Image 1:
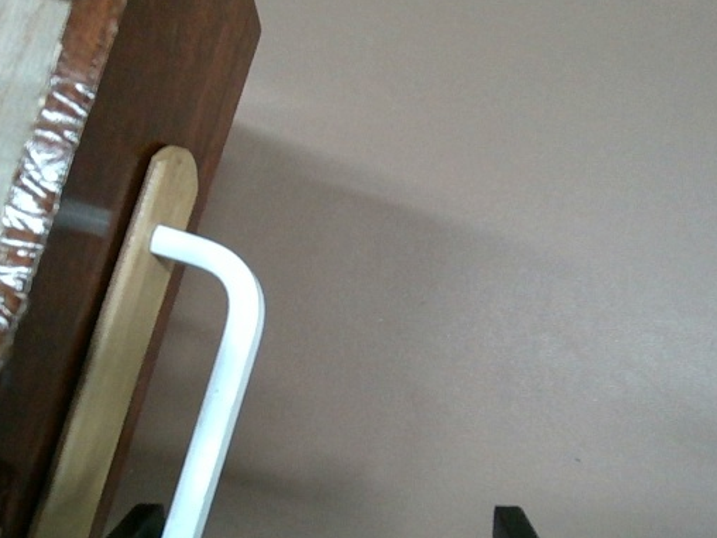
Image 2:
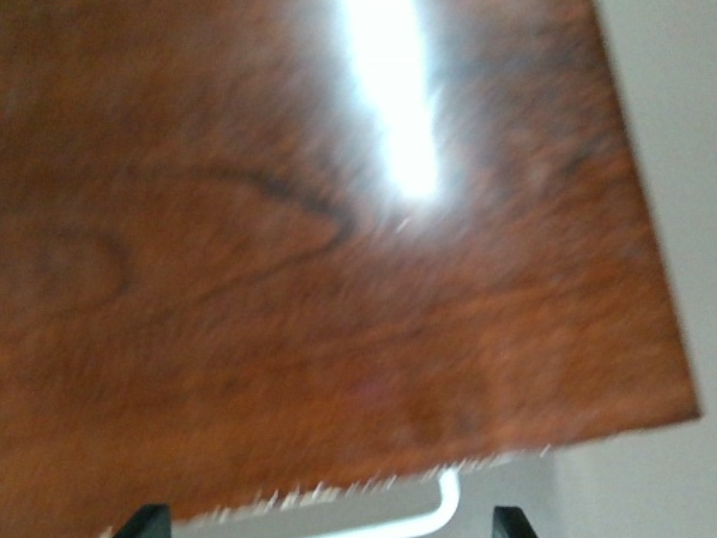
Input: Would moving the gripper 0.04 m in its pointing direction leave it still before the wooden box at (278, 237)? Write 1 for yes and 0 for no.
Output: 1
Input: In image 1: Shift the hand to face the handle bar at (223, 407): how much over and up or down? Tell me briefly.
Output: 0.024 m left and 0.046 m up, then it's aligned.
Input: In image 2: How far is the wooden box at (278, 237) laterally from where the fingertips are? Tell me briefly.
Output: About 0.023 m left, I think.
